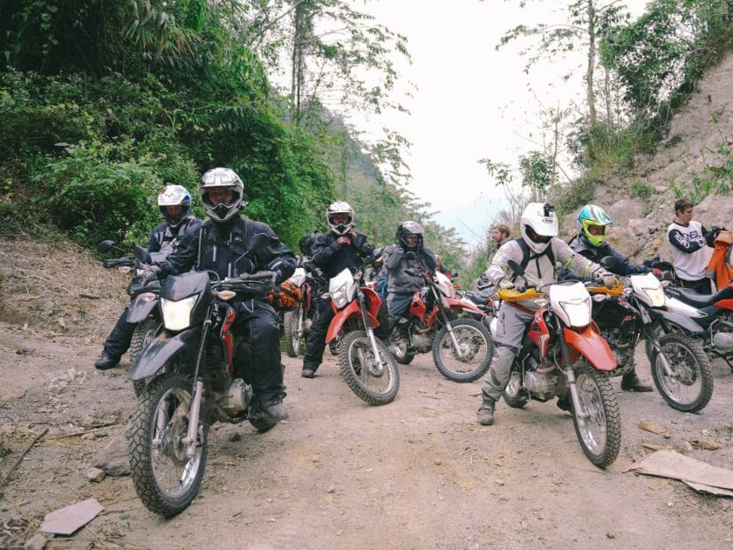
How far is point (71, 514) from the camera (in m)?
3.35
